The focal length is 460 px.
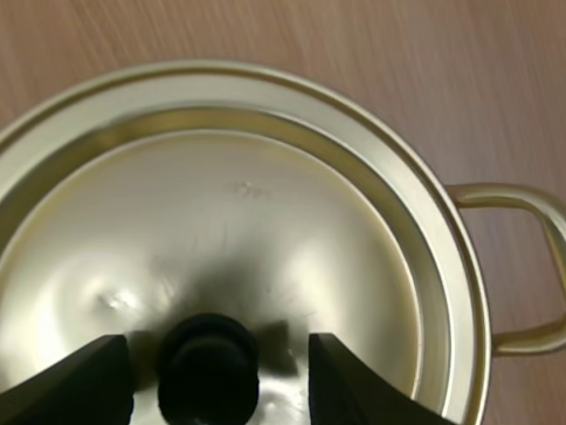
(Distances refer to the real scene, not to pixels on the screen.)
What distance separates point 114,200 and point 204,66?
4.8cm

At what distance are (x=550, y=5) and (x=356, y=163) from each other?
166mm

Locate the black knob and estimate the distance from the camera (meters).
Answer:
[207, 378], 0.111 meters

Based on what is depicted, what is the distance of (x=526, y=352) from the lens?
0.454 ft

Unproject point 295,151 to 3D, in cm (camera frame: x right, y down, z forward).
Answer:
(0.4, -1.8, 13.9)

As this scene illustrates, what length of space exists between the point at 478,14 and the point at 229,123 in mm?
156

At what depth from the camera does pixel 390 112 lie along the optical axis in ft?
0.705

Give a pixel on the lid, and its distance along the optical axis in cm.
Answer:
(226,225), 13.6 cm

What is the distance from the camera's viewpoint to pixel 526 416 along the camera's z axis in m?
0.223

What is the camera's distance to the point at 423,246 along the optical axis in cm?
14.1

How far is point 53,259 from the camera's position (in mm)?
130

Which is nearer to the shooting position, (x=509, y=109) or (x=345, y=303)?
(x=345, y=303)

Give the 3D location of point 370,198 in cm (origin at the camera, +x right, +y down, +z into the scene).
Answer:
(2.7, -0.4, 14.2)

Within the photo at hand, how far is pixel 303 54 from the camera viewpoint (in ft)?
0.683

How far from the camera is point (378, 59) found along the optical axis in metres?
0.214

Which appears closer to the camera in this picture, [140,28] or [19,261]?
[19,261]

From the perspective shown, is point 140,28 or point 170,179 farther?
point 140,28

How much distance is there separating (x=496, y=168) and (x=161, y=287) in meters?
0.172

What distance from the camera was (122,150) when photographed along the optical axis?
0.438 feet
